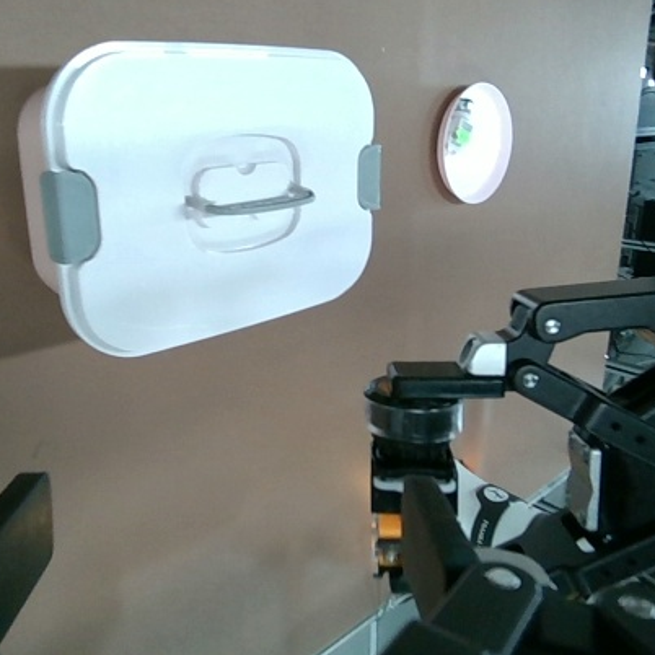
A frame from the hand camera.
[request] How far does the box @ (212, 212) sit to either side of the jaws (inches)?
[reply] Left 1.3 inches
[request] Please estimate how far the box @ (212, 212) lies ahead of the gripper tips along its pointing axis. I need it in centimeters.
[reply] 34.5 centimeters
